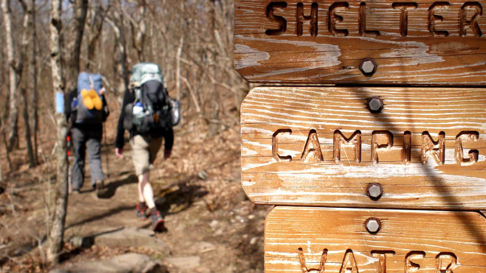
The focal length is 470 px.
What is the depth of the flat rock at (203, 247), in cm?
603.5
